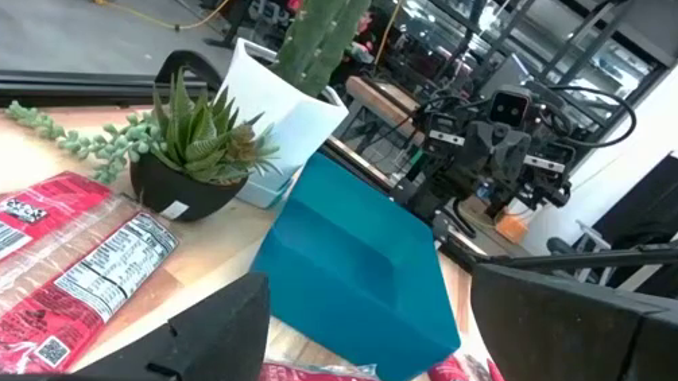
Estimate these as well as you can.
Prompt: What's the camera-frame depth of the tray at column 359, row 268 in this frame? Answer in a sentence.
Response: In this image, the depth of the tray at column 359, row 268 is roughly 19.8 inches.

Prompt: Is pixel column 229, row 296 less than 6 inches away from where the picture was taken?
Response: yep

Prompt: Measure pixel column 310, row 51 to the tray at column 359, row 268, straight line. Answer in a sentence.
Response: Taking depth into account, pixel column 310, row 51 and the tray at column 359, row 268 are 9.6 inches apart.

